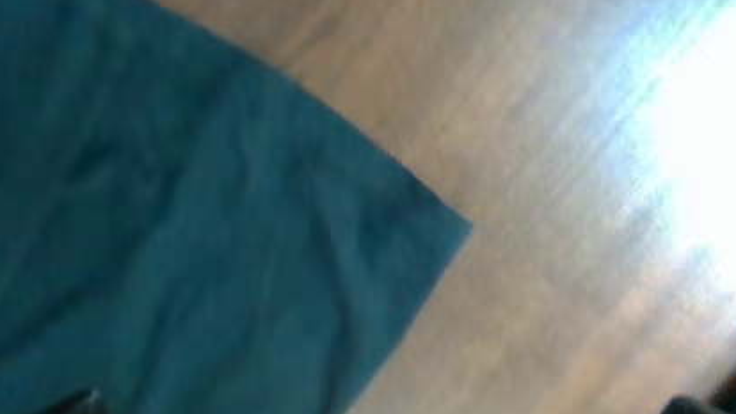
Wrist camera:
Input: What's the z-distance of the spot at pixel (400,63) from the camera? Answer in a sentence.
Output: It's roughly 29.8 cm from the lens.
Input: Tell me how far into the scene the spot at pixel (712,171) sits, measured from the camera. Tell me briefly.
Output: Estimated at 31.3 cm.
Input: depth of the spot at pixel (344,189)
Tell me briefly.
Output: Approximately 31.6 cm.
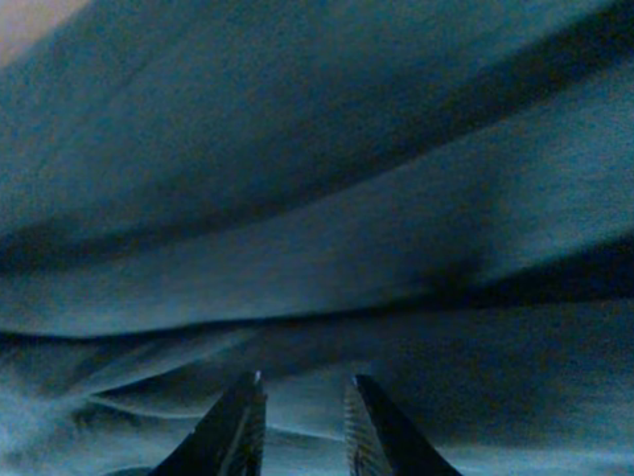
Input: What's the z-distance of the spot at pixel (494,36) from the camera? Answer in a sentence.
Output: It's roughly 9.7 cm from the lens.
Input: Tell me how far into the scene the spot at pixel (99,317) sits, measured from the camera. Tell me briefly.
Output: Estimated at 18.5 cm.
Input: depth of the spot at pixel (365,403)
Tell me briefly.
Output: Approximately 7.6 cm.
